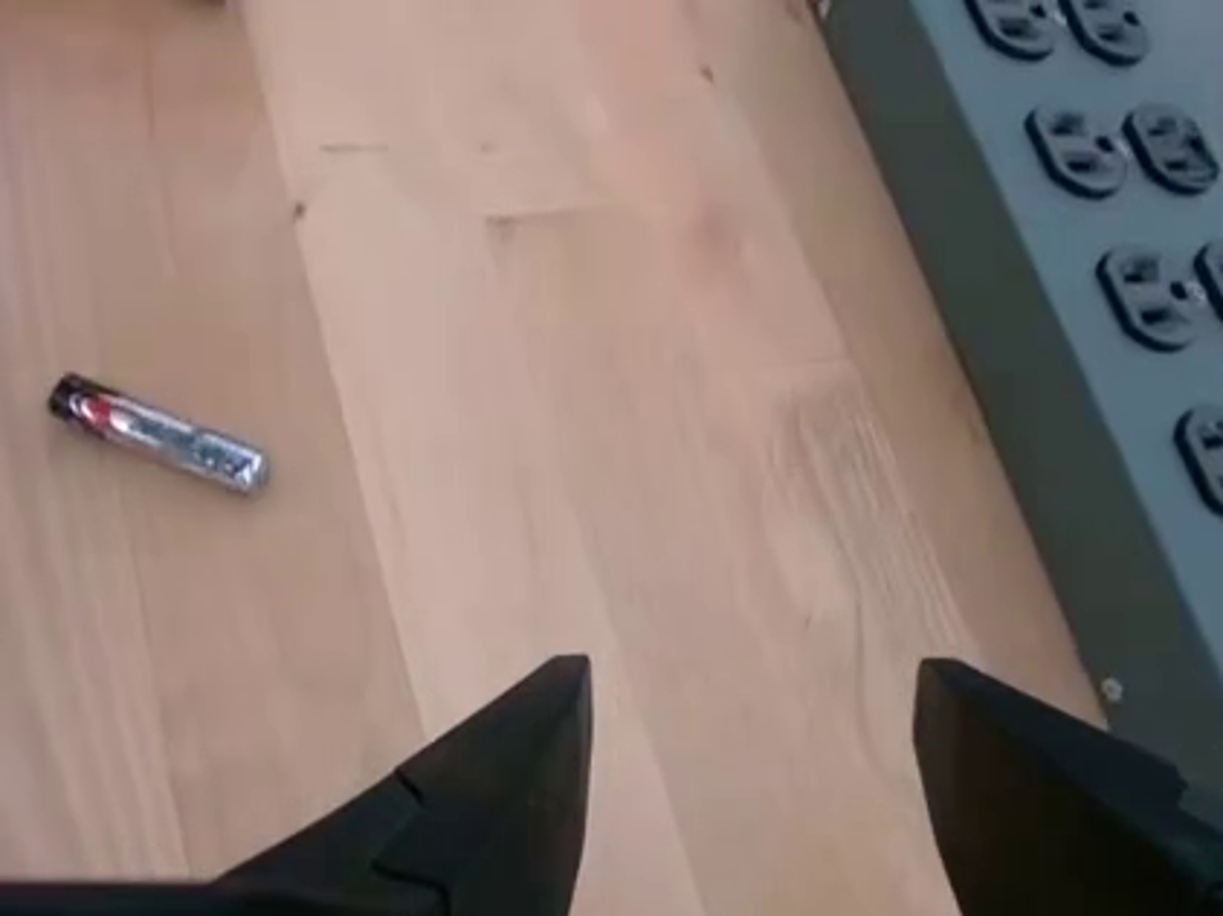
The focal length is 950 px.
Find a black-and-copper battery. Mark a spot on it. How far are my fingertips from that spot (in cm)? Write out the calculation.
Where the fingertips would meet: at (760, 685), depth ≈ 10.9 cm
Black-and-copper battery: at (108, 415), depth ≈ 19.0 cm
Ahead = object depth - fingertip depth = 19.0 - 10.9 = 8.1 cm
Right of the fingertips ≈ -12.4 cm
Down from the fingertips ≈ -4.1 cm
Distance = √(ahead² + right² + down²) = √(8.1² + (-12.4)² + (-4.1)²) = 15.4 cm
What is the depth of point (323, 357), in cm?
21.8
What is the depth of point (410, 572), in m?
0.21
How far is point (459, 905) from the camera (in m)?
0.06
